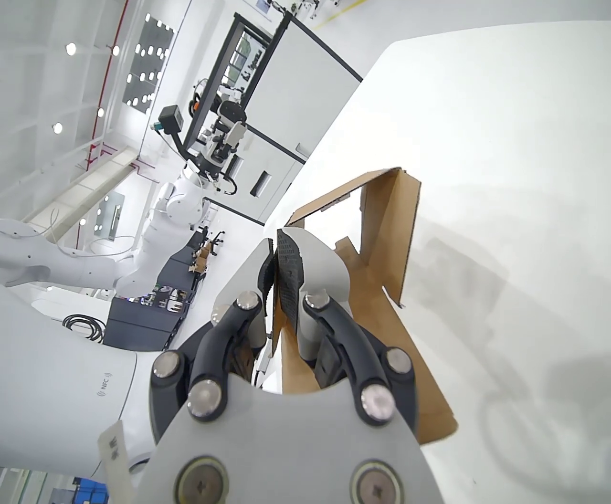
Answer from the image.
I want to know how far pixel [184, 11] is from pixel [80, 19]. Give it in m. Number only.

2.1

Depth-wise, how much farther is pixel [102, 83] than pixel [494, 309] (m)? Number only.

4.7

How far off is pixel [413, 143] from whoever took this picture (m)? Number only.

0.3

